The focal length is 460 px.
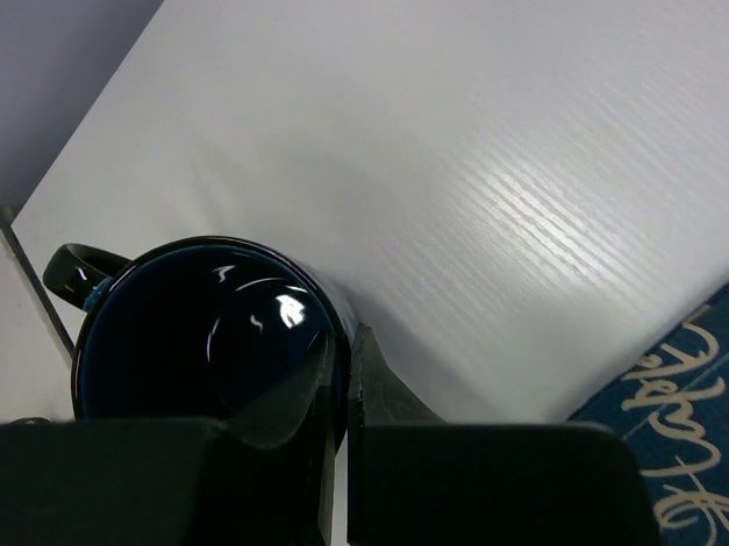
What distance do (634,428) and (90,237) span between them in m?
0.325

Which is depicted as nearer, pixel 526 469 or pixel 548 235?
pixel 526 469

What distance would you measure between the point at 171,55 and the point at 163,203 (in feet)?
0.305

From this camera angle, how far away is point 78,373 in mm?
141

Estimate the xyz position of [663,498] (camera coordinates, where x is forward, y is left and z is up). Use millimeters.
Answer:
(161, -107, -81)

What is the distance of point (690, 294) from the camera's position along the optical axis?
164 millimetres

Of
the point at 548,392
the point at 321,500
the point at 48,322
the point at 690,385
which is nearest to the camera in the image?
the point at 321,500

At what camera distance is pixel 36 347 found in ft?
1.031

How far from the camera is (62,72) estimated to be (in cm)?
31.1

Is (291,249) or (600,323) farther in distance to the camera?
(291,249)

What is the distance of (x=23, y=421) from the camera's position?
0.308 metres

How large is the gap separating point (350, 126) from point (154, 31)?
164 millimetres

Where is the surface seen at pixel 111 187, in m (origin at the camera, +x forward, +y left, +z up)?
(0.299, 0.166, 0.056)

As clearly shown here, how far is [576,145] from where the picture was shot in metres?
0.184

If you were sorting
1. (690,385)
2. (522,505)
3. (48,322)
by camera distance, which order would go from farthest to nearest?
(48,322), (690,385), (522,505)

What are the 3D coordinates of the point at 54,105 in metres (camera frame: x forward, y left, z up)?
(0.324, 0.220, 0.119)

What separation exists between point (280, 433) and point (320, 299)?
70 mm

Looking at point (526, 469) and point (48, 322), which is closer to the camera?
point (526, 469)

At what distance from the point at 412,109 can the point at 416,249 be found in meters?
0.065

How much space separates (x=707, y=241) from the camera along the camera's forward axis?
0.535 feet

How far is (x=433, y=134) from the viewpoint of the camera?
209 mm

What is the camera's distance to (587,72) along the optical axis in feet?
0.602

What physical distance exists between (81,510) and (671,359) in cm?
18.5
